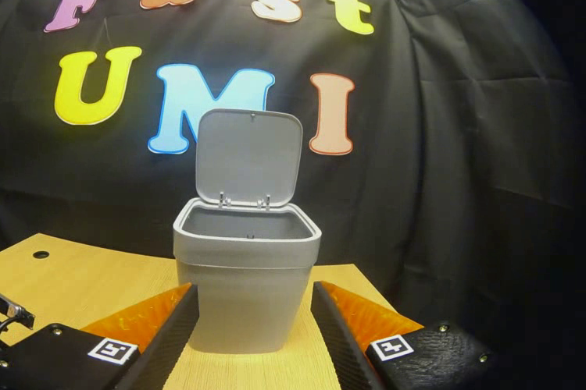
The lid at (247, 137) — how wide is it in reality?

19.7 centimetres

i need the depth for the lid at (247, 137)

45.5 centimetres

Estimate the distance from the camera to the bin at (257, 253).

28.5 centimetres

